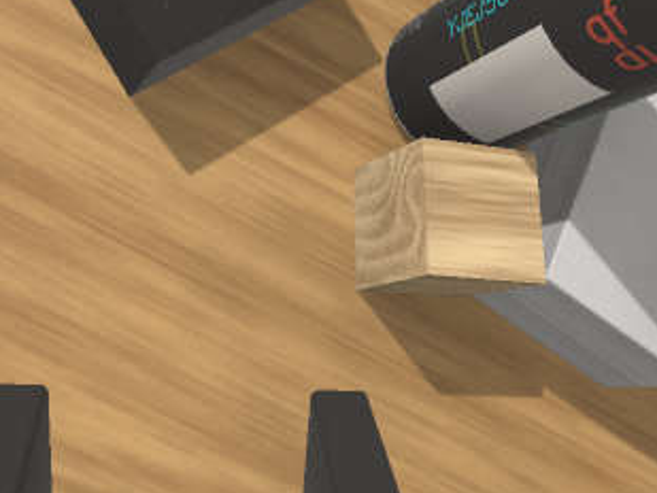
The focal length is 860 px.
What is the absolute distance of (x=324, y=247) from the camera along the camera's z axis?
10.64 inches

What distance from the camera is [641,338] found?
27.2cm

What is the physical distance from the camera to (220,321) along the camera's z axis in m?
0.25

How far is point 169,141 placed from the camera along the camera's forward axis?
0.25 metres

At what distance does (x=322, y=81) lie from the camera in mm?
280

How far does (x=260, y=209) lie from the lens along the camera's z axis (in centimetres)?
26.2

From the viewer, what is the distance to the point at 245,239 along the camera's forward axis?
0.26 meters

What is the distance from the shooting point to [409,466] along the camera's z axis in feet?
0.89

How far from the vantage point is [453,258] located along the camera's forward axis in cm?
24.4
